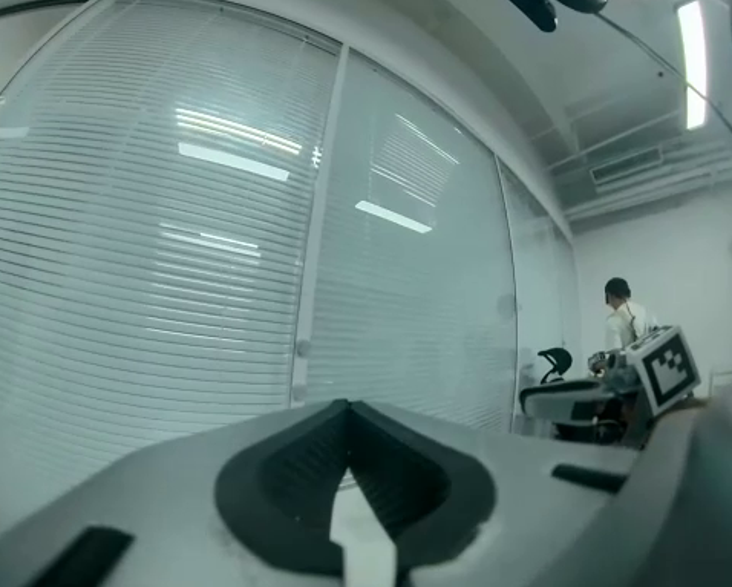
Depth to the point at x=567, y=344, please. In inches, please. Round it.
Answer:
70 in
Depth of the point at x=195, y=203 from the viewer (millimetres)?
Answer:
399 mm
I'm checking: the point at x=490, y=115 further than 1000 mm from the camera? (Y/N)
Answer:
Y
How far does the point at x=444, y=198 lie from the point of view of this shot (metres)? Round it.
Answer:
0.85 m
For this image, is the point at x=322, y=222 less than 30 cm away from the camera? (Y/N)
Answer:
N
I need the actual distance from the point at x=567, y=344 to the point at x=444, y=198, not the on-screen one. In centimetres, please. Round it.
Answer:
201 cm
